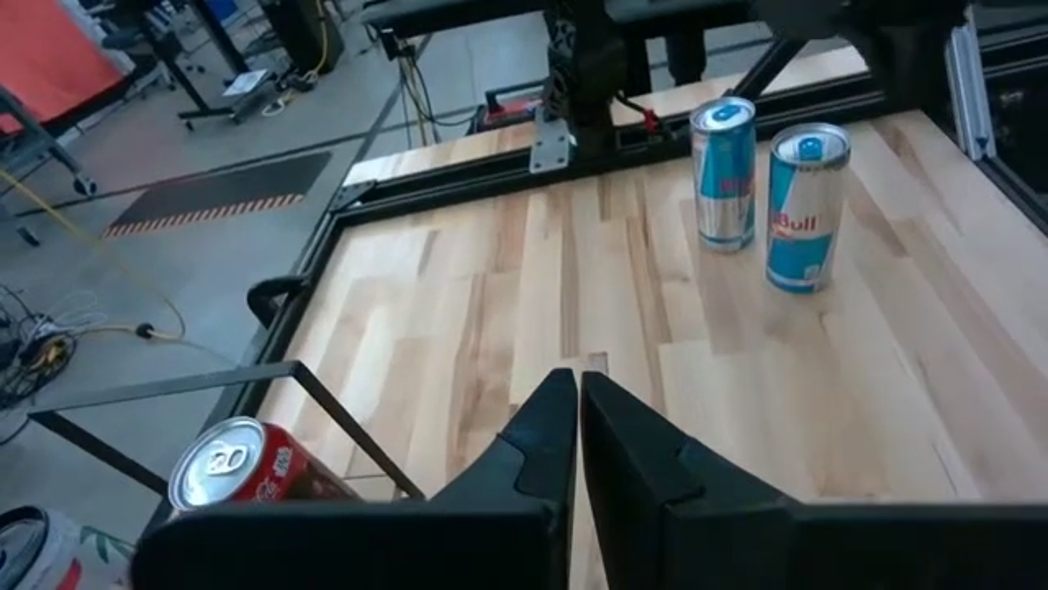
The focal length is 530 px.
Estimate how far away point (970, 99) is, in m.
0.514
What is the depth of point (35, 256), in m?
3.210
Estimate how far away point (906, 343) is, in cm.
39.8
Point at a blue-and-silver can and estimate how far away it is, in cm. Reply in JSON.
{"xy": [806, 208], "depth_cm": 39.4}
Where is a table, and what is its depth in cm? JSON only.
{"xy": [490, 312], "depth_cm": 54.8}
